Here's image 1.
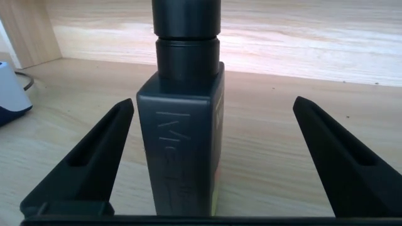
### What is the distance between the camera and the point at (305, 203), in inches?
6.0

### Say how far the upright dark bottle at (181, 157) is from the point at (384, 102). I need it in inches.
13.5

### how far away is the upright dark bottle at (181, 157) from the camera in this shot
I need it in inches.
3.7

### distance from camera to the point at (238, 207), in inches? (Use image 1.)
6.0

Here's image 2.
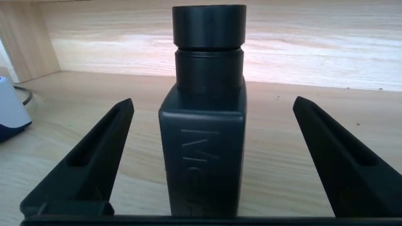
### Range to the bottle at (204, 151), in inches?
3.1

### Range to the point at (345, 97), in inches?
13.1

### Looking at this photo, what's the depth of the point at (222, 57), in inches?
3.2

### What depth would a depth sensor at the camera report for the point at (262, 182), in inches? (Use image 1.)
6.7

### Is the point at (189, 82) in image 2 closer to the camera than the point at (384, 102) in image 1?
Yep

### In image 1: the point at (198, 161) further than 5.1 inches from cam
Nope

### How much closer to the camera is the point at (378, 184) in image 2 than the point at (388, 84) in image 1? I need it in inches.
11.0

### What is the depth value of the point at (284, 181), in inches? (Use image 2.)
6.9

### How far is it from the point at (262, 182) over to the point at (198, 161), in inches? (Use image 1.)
3.9

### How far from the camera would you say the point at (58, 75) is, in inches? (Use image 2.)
18.8

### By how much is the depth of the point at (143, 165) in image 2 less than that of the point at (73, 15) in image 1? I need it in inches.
10.1

